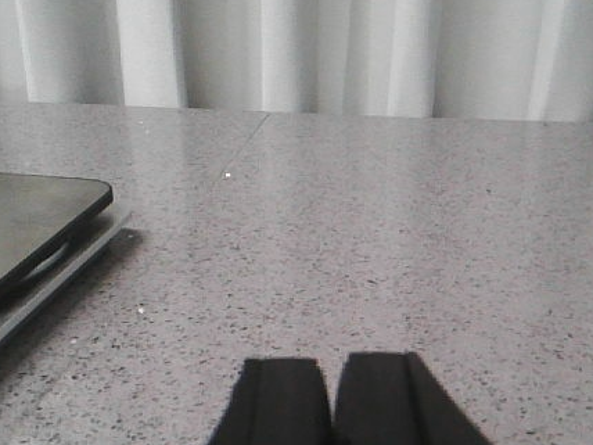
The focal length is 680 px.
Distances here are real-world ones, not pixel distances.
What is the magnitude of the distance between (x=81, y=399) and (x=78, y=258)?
8.7cm

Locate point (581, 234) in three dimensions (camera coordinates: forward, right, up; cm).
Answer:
(42.0, 17.6, -0.8)

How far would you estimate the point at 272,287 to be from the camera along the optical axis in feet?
1.184

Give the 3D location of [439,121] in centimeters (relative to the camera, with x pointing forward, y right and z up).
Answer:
(66.8, 14.1, 10.0)

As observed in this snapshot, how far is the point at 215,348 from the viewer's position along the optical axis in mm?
311

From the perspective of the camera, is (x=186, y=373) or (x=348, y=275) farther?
(x=348, y=275)

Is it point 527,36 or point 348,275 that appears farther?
point 527,36

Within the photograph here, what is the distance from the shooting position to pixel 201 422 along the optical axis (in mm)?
265

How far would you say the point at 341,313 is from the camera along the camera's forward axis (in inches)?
13.25

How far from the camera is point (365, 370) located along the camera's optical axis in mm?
104

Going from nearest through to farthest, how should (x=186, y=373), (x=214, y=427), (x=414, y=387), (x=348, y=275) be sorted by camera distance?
(x=414, y=387), (x=214, y=427), (x=186, y=373), (x=348, y=275)

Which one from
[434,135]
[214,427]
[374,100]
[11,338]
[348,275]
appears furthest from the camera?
[374,100]

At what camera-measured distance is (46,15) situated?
72.5 cm

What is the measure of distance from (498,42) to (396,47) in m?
0.099

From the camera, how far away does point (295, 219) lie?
443mm

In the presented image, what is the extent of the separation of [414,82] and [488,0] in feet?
0.337

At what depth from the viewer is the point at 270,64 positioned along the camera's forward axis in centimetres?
70.7

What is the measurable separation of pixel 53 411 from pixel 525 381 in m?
0.192

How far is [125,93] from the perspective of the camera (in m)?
0.740

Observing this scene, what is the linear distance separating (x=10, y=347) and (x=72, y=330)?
2.7cm

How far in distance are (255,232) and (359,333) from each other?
12.7 centimetres

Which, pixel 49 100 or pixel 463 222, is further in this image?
pixel 49 100

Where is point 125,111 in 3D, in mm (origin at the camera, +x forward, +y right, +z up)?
(697, -173, 112)
